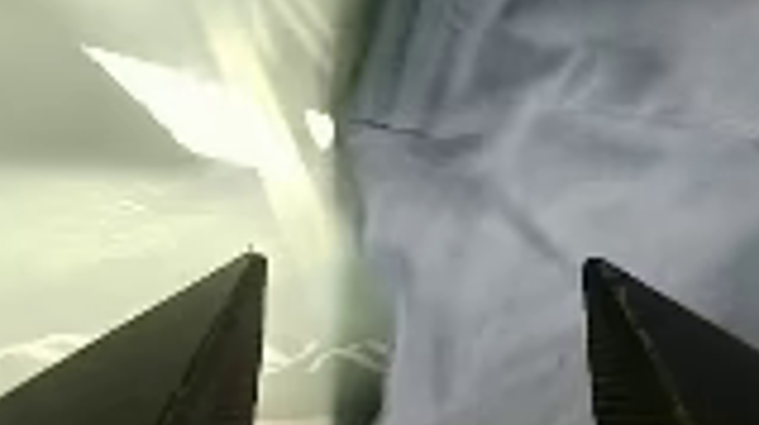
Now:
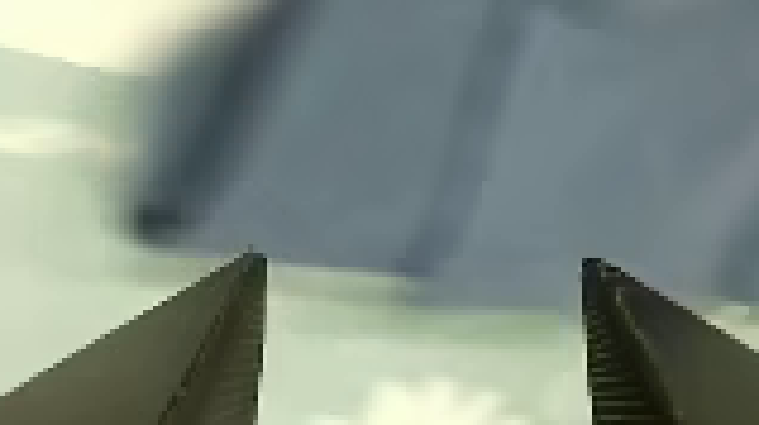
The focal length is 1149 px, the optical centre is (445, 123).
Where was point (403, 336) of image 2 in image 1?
out of view
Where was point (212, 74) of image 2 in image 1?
out of view
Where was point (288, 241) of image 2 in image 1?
out of view
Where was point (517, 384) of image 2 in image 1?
out of view
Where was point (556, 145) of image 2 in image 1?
out of view
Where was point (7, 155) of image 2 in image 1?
out of view
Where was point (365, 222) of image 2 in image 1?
out of view
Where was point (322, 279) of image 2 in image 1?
out of view
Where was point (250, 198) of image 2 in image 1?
out of view
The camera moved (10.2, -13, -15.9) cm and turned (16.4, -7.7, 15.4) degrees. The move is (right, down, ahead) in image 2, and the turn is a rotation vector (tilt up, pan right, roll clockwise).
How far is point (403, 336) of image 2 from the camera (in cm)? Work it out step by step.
In image 1: out of view, so can't triangulate
Depth ≈ 34.3 cm
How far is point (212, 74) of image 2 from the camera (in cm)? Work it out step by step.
In image 1: out of view, so can't triangulate
Depth ≈ 27.9 cm
